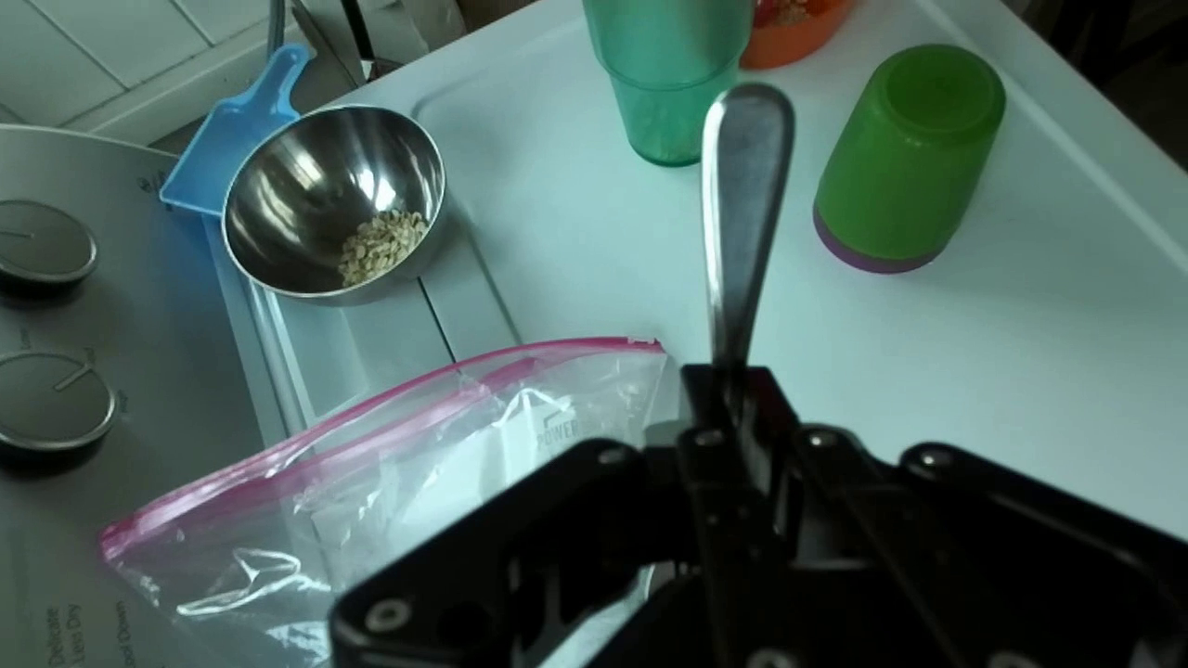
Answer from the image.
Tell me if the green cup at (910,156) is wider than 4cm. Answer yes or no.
yes
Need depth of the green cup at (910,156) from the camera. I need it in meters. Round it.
0.30m
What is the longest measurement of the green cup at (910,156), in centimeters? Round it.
11cm
